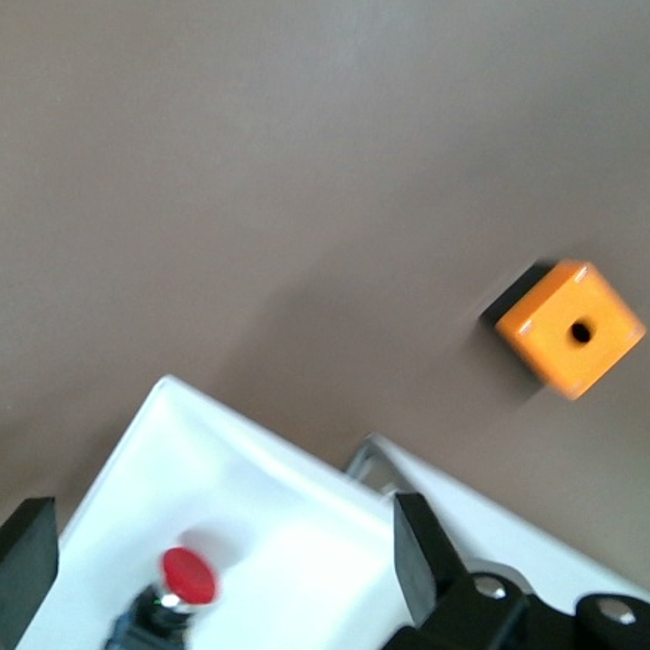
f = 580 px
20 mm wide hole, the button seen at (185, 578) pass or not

No

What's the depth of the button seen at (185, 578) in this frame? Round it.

~32 cm

